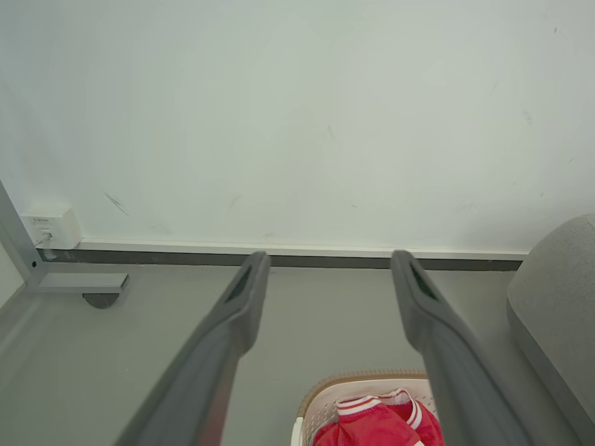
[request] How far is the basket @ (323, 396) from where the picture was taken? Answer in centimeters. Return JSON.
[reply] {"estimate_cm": 40.8}
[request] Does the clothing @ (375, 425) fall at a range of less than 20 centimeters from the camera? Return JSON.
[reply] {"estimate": false}
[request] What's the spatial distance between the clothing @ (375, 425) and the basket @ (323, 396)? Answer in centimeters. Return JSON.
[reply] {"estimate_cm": 7.8}
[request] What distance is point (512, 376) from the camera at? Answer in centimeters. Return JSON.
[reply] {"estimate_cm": 56.4}
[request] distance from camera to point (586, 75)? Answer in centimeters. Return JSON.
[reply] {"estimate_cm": 56.9}
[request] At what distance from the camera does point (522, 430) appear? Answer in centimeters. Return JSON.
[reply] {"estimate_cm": 4.7}
